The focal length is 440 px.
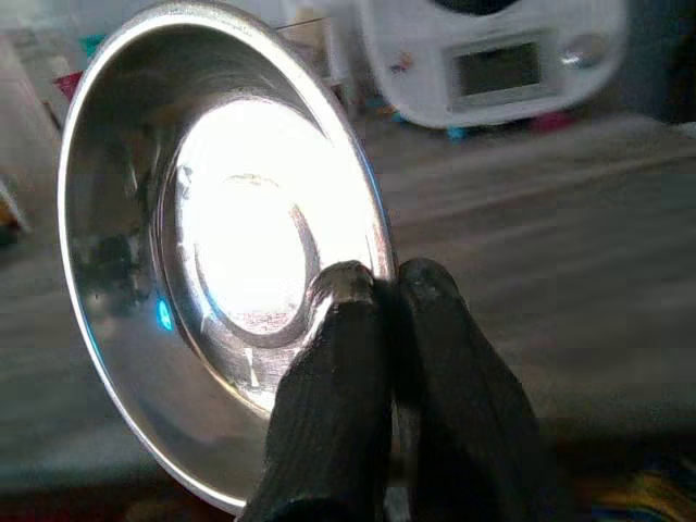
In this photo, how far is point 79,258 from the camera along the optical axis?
0.532 ft

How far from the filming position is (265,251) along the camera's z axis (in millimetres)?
144

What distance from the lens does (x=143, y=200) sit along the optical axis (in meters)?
0.17

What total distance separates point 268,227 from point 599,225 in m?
0.24

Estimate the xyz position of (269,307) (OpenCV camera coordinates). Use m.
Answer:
(-0.028, 0.017, 0.148)

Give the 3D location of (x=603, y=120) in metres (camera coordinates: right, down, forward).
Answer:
(0.252, -0.135, 0.440)

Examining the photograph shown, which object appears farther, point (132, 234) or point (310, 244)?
point (132, 234)

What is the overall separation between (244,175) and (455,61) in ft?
1.30

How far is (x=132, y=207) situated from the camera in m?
0.17

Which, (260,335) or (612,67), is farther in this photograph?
(612,67)

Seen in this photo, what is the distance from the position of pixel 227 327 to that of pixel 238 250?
0.03 meters

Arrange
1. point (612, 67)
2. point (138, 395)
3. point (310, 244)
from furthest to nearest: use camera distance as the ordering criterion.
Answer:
point (612, 67) > point (138, 395) > point (310, 244)

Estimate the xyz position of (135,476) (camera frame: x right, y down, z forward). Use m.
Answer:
(-0.089, 0.091, 0.179)

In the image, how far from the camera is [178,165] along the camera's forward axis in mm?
157

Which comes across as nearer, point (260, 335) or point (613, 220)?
point (260, 335)

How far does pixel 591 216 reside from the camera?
0.30m

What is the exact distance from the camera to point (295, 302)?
14.1cm

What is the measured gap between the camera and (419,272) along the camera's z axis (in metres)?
0.09

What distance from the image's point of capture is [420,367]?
2.68 inches

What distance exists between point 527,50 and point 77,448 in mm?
497

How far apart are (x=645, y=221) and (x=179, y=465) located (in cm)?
29.4

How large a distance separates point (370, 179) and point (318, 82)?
2.2 cm

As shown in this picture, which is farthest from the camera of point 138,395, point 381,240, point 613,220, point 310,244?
point 613,220
